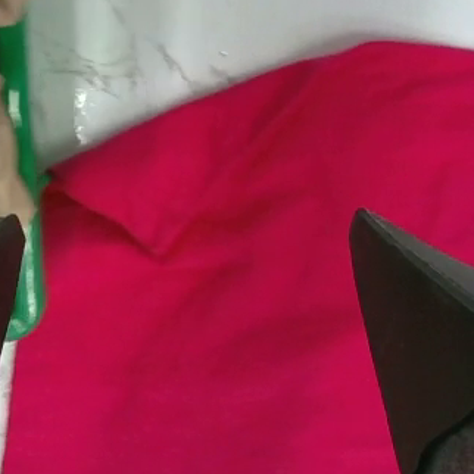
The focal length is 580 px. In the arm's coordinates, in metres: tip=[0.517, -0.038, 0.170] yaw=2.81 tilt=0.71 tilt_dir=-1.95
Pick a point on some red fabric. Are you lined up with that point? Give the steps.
Red fabric: pixel (196, 371)
Going straight down, the gripper lands at: (174, 143)
Error right in the image ~ 0.011 m
Error up in the image ~ -0.134 m
Image right, in the arm's axes = (cos(yaw), sin(yaw)) = (cos(2.81), sin(2.81)) = (-0.946, 0.326)
Image up, in the arm's axes = (-sin(yaw), cos(yaw)) = (-0.326, -0.946)
Move = error right * image right + error up * image up = 0.011 * (-0.946, 0.326) + (-0.134) * (-0.326, -0.946) = (0.033, 0.130) m
New position = tip + move = (0.517, -0.038) + (0.033, 0.130) = (0.550, 0.092) m
Length of the move = sqrt(0.033**2 + 0.130**2) = 0.134 m
Lined up (within 0.02 m)? 0.134 >= 0.02, so no
